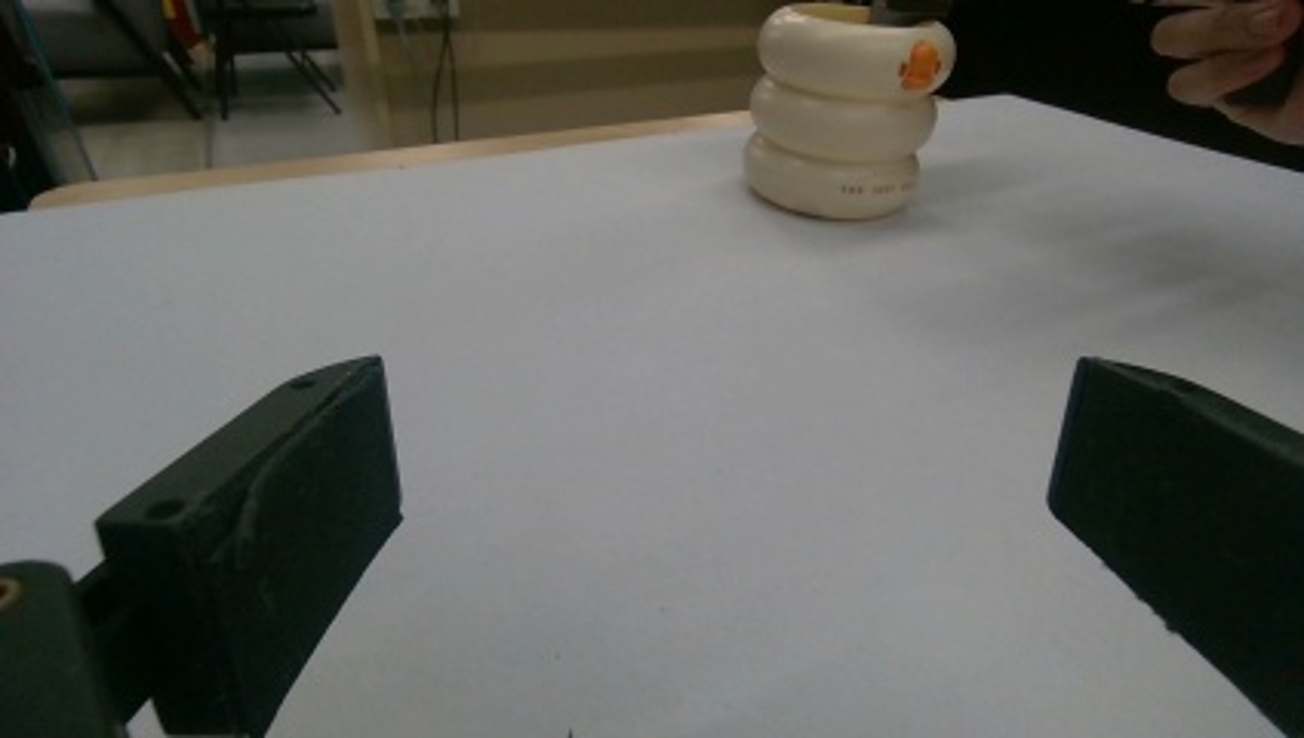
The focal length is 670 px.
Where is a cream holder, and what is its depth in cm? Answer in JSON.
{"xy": [844, 109], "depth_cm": 33.9}
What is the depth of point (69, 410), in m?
0.211
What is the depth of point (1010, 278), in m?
0.330
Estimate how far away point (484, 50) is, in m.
1.448
